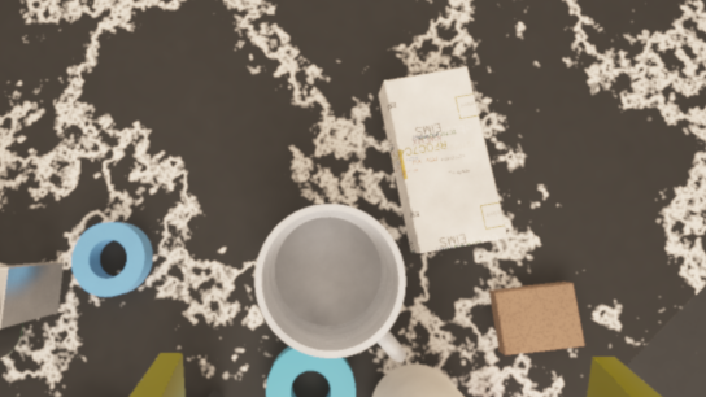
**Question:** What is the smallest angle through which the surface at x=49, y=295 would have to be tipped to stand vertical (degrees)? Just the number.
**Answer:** 0

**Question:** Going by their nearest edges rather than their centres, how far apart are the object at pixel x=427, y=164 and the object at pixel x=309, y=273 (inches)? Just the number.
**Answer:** 0.9

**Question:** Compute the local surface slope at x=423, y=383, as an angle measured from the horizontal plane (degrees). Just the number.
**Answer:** 90

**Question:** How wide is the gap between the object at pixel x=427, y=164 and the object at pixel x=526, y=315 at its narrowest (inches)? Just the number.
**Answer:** 1.7

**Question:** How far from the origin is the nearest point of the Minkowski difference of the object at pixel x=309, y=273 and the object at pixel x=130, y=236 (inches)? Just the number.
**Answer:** 4.0

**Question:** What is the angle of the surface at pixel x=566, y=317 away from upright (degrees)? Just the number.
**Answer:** 90

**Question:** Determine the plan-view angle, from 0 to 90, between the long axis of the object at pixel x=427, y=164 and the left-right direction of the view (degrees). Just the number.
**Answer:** 79

